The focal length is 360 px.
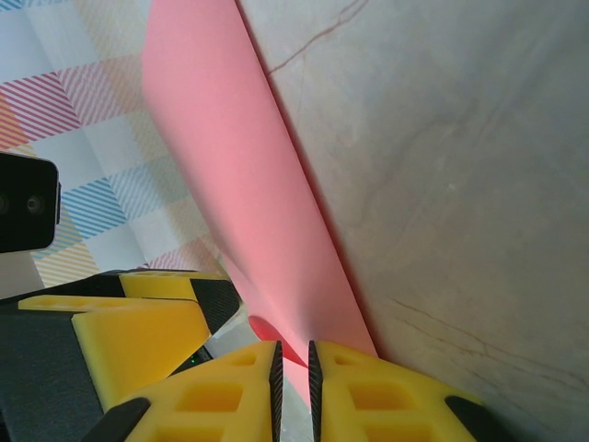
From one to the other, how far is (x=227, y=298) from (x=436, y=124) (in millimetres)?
146

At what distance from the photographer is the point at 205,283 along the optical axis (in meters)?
0.175

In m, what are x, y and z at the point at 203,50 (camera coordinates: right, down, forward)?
(-0.021, -0.042, 0.088)

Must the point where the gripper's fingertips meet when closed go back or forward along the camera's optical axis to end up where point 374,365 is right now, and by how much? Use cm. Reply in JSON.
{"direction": "back", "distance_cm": 1.9}

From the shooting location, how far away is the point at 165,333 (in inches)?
4.67

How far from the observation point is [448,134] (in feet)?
0.145

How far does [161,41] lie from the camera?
0.358 feet

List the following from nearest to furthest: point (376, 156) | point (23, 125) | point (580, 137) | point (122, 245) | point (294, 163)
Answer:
point (580, 137)
point (376, 156)
point (294, 163)
point (23, 125)
point (122, 245)

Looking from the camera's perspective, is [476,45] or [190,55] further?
[190,55]

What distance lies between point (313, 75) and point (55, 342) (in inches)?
4.14

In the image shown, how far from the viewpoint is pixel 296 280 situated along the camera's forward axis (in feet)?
0.316

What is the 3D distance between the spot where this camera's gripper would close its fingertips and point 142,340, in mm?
52

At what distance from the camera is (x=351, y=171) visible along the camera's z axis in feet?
0.207

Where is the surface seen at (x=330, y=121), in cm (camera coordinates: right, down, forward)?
(0.7, -1.7, 6.2)

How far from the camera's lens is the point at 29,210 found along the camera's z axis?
6.37 inches

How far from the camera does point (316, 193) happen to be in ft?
0.248

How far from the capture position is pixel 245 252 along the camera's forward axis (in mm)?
124

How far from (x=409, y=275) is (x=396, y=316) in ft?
0.042

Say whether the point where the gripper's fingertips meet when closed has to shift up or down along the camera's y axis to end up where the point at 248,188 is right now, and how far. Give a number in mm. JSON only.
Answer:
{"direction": "up", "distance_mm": 45}

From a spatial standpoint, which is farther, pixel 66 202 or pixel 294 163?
pixel 66 202

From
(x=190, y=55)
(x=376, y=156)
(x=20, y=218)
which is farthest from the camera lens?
(x=20, y=218)

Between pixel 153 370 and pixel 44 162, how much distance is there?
11.7 cm

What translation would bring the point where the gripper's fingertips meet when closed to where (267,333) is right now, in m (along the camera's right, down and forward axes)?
(-0.011, 0.009, 0.052)

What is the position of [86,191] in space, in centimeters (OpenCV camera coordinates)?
(-33.2, -5.1, 58.5)

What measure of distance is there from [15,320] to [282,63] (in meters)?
0.109

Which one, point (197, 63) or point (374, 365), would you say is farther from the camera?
point (197, 63)

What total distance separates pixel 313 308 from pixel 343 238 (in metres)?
0.028
